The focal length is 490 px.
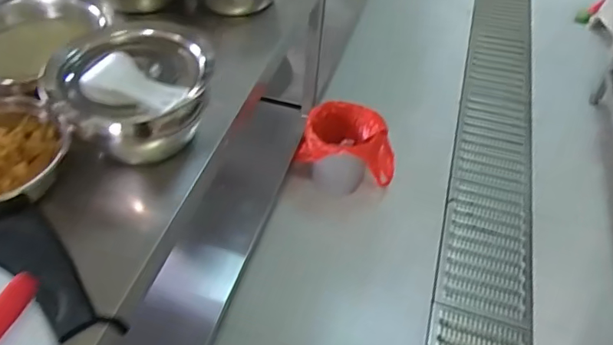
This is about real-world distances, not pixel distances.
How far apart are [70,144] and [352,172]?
1226mm

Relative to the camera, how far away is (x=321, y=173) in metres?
1.92

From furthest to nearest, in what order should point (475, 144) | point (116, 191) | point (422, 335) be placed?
point (475, 144) → point (422, 335) → point (116, 191)

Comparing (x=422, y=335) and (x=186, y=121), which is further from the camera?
(x=422, y=335)

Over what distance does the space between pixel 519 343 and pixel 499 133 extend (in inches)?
35.09

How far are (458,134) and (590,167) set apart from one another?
0.60m

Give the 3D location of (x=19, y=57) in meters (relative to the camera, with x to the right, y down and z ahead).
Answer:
(-0.615, -0.248, 1.011)

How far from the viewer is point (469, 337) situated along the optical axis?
154.8cm

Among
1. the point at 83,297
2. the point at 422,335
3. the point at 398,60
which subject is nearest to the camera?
the point at 83,297

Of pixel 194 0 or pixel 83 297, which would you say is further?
pixel 194 0

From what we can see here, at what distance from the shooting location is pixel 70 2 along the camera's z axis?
99.4 cm

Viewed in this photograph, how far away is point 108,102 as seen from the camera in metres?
0.82

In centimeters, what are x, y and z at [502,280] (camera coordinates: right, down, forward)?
(63.4, 35.2, 168.2)

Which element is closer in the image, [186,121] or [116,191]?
[186,121]

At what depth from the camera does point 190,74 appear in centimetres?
86.2

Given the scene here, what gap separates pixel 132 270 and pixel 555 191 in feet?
6.46

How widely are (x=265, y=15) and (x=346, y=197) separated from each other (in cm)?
86.5

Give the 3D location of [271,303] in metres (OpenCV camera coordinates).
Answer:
(-0.096, 0.352, 1.324)

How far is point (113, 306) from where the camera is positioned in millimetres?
704

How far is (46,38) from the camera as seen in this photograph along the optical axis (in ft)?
3.48

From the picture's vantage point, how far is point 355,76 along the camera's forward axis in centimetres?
241.8

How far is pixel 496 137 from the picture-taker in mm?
2094

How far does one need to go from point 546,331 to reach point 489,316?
215mm
